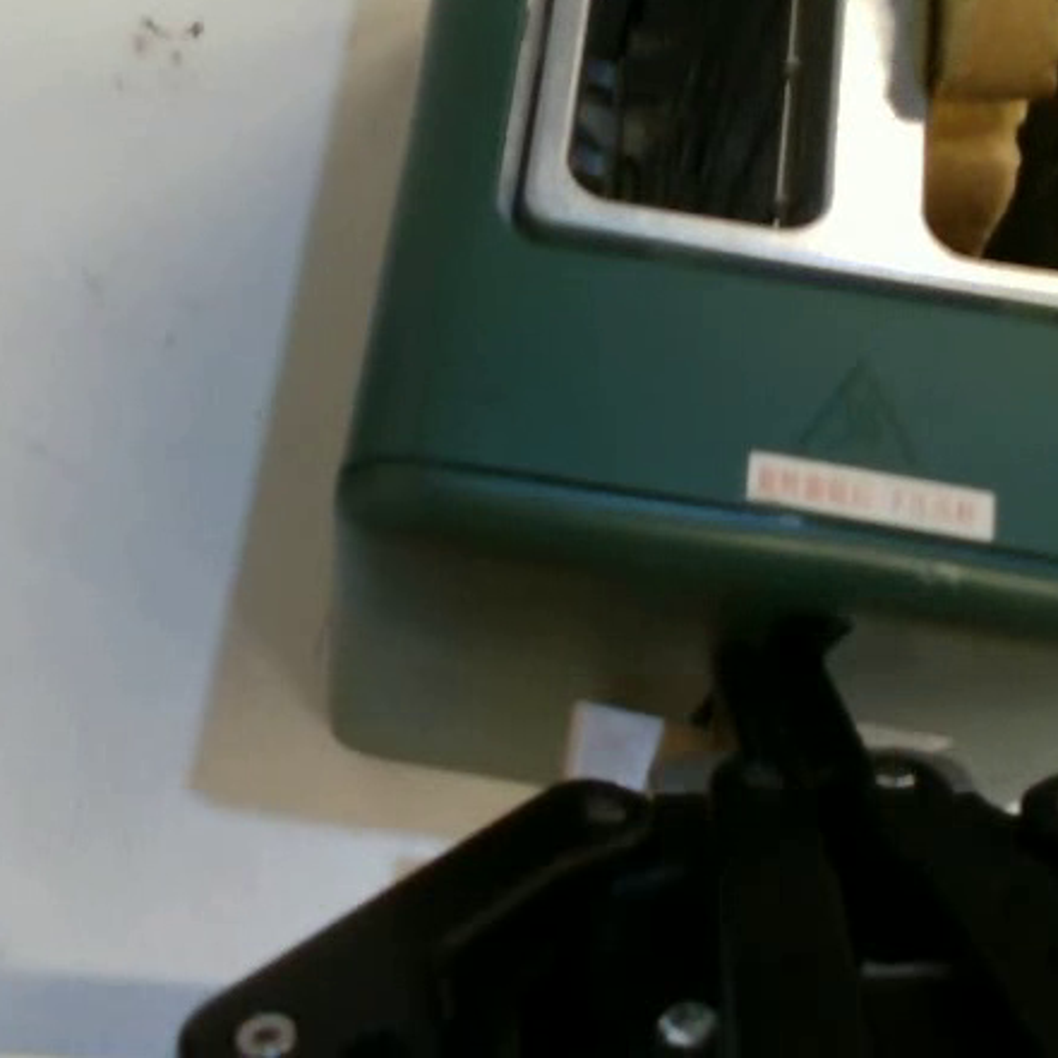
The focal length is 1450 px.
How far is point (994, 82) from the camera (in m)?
0.19
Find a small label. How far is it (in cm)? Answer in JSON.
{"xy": [874, 493], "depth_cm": 17.2}
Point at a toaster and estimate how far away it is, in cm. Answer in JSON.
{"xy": [586, 387], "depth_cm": 17.4}
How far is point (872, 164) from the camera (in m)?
0.19
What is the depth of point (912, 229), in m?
0.19
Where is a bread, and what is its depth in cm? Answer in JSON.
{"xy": [992, 49], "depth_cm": 18.5}
